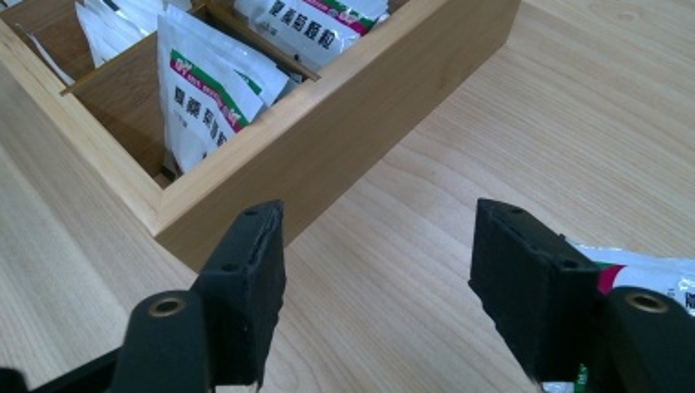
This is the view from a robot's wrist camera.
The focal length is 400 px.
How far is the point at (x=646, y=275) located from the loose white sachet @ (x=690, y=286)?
~1.6 cm.
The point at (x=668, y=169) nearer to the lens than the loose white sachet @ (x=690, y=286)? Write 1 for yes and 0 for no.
0
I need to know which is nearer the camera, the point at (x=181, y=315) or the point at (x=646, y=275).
The point at (x=181, y=315).
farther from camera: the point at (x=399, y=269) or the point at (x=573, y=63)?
The point at (x=573, y=63).
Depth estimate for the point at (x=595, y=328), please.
~6.9 cm.
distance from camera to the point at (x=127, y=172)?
~13.3 cm.
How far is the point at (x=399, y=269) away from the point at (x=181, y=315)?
~13.6 cm.
